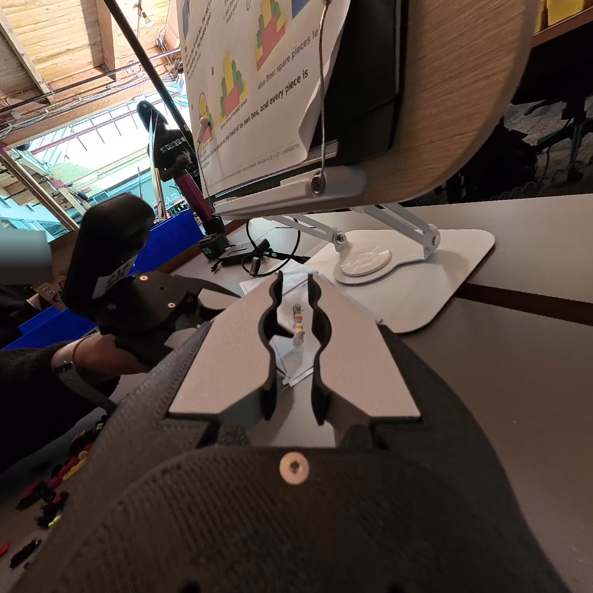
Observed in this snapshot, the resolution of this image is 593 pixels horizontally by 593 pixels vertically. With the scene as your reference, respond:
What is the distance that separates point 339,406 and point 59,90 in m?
6.620

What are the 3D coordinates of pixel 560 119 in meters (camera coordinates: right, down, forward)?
(2.022, -1.354, 1.908)

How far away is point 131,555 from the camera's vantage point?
0.130 feet

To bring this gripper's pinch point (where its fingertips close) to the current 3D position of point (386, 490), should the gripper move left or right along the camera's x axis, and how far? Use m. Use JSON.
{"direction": "right", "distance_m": 0.017}

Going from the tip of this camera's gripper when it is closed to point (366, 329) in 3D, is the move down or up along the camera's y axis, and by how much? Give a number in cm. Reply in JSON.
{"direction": "down", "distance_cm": 2.7}

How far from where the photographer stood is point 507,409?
13.9cm

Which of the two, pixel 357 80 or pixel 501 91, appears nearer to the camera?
pixel 501 91

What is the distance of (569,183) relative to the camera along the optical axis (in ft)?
4.553

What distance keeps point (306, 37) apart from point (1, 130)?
6.932 m

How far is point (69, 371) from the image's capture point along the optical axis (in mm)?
234

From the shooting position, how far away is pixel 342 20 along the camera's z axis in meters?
0.108

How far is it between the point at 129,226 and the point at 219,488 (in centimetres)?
16.9

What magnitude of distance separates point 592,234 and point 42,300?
4.033ft

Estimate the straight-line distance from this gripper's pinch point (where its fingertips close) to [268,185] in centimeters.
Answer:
9.1

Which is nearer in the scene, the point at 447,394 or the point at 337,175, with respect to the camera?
the point at 447,394

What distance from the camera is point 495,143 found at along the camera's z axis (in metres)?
1.441

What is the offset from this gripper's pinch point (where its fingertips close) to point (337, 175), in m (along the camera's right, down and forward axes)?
(0.022, -0.050, -0.021)

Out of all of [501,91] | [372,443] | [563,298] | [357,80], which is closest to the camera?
[372,443]

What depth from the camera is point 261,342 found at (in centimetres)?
8.6

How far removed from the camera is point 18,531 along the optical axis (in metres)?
0.227

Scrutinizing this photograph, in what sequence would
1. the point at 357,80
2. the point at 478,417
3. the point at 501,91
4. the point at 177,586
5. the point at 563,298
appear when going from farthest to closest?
the point at 563,298
the point at 478,417
the point at 357,80
the point at 501,91
the point at 177,586

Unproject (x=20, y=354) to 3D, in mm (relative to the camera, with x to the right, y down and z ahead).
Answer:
(-280, 59, 252)

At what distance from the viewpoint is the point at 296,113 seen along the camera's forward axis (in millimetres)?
152

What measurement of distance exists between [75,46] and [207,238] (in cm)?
602.2

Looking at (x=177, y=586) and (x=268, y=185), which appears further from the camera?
(x=268, y=185)

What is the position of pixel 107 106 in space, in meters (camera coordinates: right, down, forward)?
(-3.748, -3.773, 4.930)

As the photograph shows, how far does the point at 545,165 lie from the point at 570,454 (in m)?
2.333
